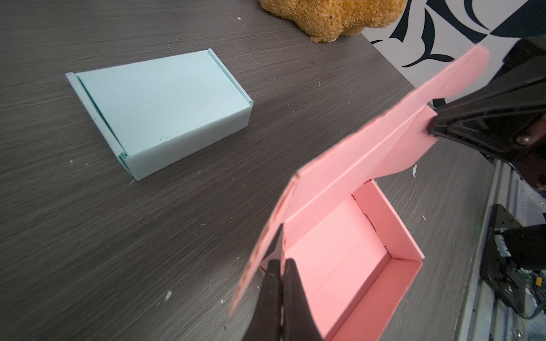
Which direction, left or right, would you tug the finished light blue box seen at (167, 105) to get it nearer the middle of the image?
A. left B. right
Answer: B. right
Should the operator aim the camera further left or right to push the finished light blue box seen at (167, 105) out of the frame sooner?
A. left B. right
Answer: B. right
